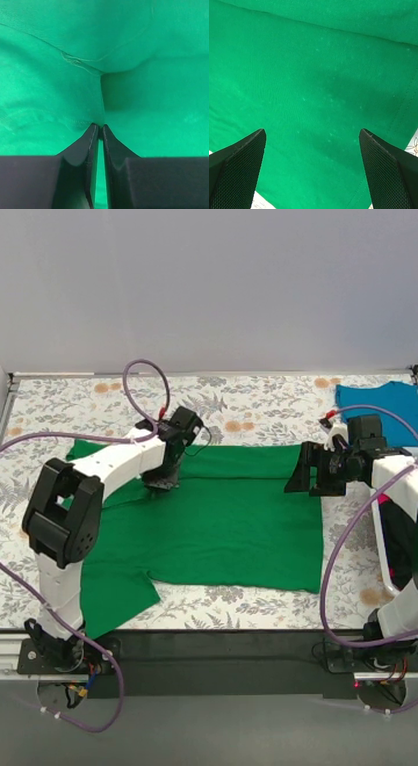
Find the distance between the point at (346, 176) and the camera. Close to 22.2 cm.
Depth comparison between the point at (298, 151) and the hem located at (413, 85): which is farther? That would be the point at (298, 151).
In this image, which is closer: the point at (239, 75) or the point at (408, 170)? The point at (408, 170), I think.
How distant is the hem located at (413, 85) from the point at (354, 149)? Best guess: 8.7 cm.
So how far away from us is the point at (292, 187) in this picture? 27.7 cm.
What's the distance from my viewpoint to the point at (383, 97)? It's roughly 17.5 cm from the lens.
Estimate the distance that separates the point at (346, 176) and the point at (383, 97). 10.4 cm
